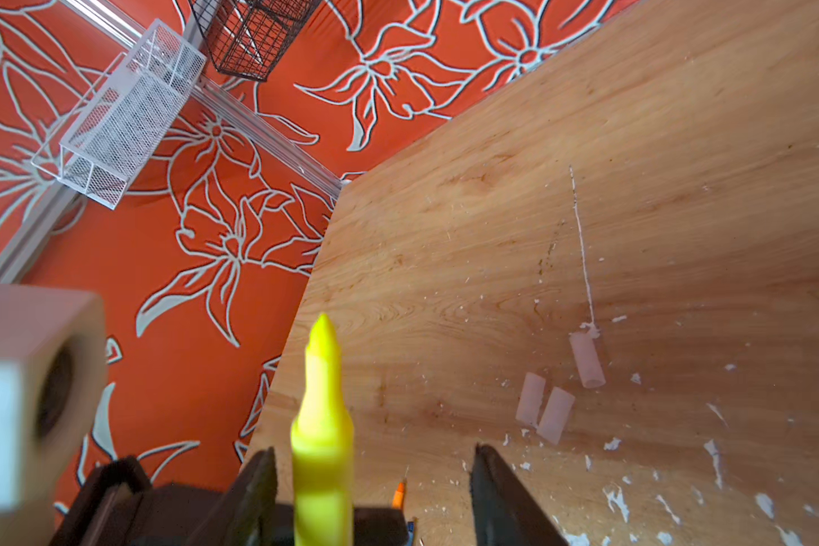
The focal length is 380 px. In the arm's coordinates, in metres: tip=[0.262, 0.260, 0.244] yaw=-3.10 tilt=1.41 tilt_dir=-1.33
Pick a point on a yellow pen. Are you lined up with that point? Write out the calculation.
Yellow pen: pixel (321, 450)
Where the gripper would land if it went straight down: (371, 466)
Error right in the image ≈ 0.000 m
Error up in the image ≈ 0.000 m
Image right, in the arm's axes = (cos(yaw), sin(yaw)) = (cos(-3.10), sin(-3.10)) = (-0.999, -0.042)
Image up, in the arm's axes = (-sin(yaw), cos(yaw)) = (0.042, -0.999)
Move = error right * image right + error up * image up = 0.000 * (-0.999, -0.042) + 0.000 * (0.042, -0.999) = (0.000, 0.000) m
Goal = tip + move = (0.262, 0.260) + (0.000, 0.000) = (0.262, 0.260) m
Length of the move = sqrt(0.000^2 + 0.000^2) = 0.000 m
Lined up (within 0.02 m)? 0.000 < 0.02, so yes
